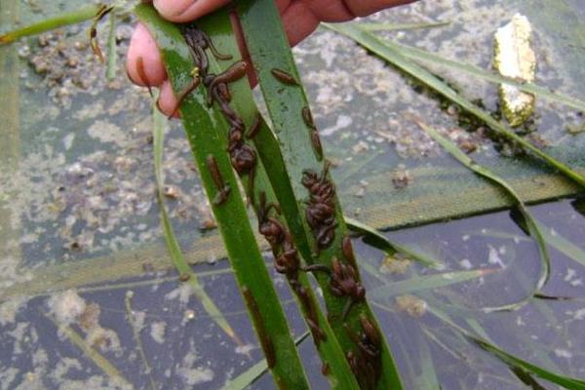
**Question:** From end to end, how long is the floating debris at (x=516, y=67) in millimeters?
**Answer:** roughly 83 mm

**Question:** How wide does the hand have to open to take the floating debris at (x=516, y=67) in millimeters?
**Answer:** roughly 30 mm

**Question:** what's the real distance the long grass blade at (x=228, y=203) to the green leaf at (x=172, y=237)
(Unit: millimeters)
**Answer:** roughly 169 mm

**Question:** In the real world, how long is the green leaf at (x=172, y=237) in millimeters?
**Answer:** roughly 165 mm

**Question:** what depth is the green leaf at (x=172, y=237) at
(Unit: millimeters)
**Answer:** roughly 777 mm

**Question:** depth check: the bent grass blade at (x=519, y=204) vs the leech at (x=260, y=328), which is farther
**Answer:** the bent grass blade

